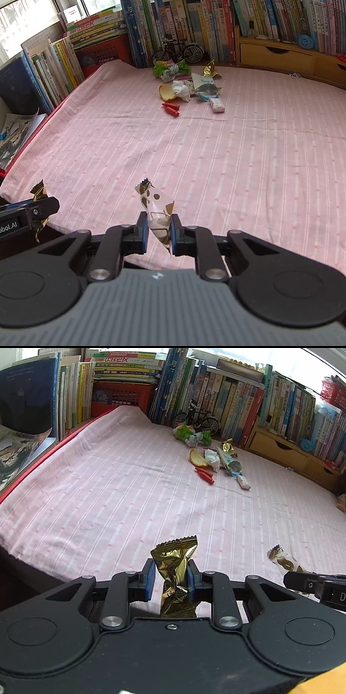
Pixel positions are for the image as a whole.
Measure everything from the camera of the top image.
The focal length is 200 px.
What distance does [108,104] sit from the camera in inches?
20.00

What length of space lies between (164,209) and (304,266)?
4.23 inches

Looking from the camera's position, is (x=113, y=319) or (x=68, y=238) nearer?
(x=113, y=319)

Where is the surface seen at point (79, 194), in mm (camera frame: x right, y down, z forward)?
(-176, 40, 343)

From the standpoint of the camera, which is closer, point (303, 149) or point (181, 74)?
point (303, 149)

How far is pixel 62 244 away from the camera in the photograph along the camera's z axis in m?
0.074

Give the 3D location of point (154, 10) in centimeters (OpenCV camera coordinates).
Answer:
(-4.8, -51.4, 46.8)

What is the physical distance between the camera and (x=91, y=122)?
0.471 meters

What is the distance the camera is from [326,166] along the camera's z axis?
28.3 cm

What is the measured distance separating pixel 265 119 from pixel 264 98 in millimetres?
84

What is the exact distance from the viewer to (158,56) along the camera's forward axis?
569 mm

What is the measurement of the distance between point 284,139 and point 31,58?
28.03 inches

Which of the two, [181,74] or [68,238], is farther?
[181,74]

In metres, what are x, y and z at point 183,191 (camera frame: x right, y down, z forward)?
(0.017, 0.030, 0.311)

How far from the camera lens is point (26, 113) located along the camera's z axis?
516 millimetres

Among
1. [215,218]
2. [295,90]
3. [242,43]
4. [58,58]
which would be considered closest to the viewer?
[215,218]

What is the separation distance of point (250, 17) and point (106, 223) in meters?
0.671

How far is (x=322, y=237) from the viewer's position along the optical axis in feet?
0.722

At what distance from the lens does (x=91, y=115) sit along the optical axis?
49.3cm

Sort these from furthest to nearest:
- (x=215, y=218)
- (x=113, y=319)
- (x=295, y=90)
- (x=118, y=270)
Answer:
(x=295, y=90) > (x=215, y=218) > (x=118, y=270) > (x=113, y=319)

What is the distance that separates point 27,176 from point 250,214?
1.586ft

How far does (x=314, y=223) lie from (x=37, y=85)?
0.749 m

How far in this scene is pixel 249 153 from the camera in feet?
1.089
